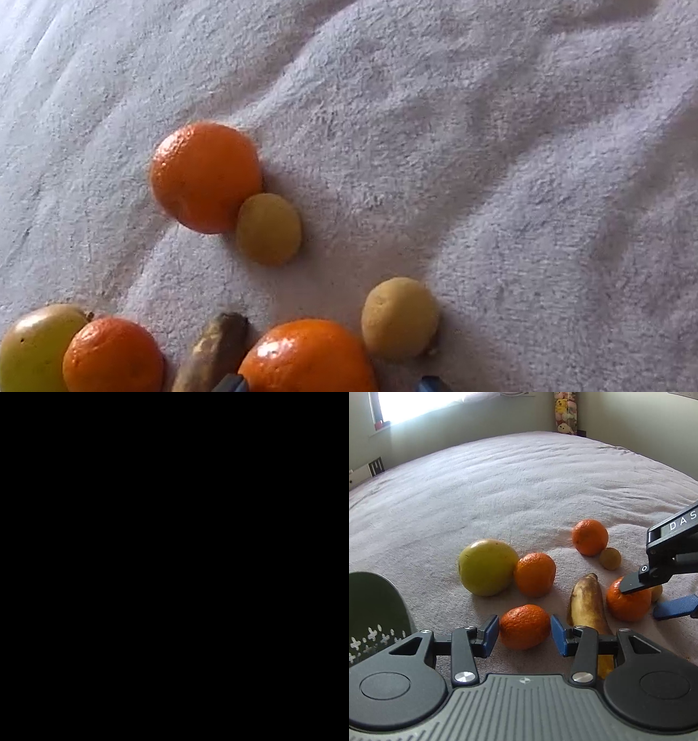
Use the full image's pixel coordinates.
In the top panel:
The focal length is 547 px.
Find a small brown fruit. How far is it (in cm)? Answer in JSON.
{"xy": [269, 227], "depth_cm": 19.8}
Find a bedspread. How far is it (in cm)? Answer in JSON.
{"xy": [560, 60], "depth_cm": 16.6}
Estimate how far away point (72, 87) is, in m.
0.355
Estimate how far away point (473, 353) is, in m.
0.161
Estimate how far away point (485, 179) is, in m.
0.173
